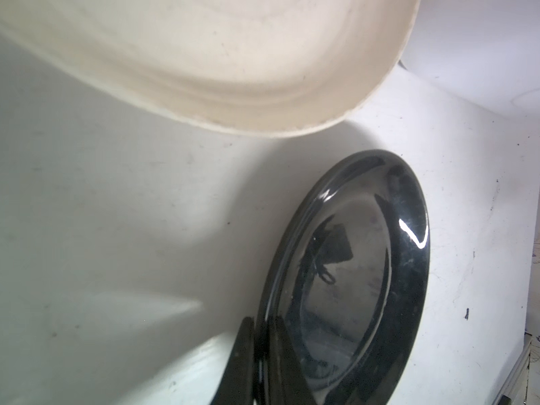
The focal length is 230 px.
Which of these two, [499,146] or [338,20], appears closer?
[338,20]

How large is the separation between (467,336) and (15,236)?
0.415 m

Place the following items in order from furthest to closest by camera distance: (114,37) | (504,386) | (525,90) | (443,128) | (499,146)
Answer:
(504,386) → (499,146) → (443,128) → (525,90) → (114,37)

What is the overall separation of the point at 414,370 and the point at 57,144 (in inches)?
11.48

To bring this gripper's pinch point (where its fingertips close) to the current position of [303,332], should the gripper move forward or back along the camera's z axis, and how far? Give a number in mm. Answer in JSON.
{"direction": "forward", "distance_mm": 24}

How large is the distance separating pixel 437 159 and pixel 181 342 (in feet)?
0.732

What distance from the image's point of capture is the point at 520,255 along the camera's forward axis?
41.2 cm

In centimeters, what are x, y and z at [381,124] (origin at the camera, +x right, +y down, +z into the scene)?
(7.1, -4.7, 14.5)

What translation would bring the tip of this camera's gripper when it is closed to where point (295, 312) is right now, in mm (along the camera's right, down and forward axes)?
(16, 1, 18)

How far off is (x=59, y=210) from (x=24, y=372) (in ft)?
0.148

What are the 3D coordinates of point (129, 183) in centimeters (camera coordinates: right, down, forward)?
(-4.5, -0.6, 7.2)

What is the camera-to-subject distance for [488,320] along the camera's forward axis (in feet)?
1.094

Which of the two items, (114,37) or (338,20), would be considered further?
(338,20)

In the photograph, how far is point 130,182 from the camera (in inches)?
2.84

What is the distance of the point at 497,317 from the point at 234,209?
481 millimetres

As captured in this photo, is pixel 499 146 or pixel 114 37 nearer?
pixel 114 37

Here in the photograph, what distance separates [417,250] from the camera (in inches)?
6.39

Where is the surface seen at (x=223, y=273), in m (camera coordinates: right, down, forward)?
(-0.020, 0.028, 0.097)

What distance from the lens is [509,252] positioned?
14.37 inches

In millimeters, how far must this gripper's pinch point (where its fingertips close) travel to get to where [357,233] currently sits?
72

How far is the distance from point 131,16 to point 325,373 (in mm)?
176

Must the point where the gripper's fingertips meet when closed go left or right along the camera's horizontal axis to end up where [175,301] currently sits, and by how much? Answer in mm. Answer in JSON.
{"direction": "left", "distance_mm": 33}

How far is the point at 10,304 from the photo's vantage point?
0.060 meters

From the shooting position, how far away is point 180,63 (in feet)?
0.245

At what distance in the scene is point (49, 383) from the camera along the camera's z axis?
6.8cm

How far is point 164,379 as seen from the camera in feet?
0.291

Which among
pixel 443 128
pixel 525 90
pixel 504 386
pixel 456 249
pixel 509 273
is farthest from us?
pixel 504 386
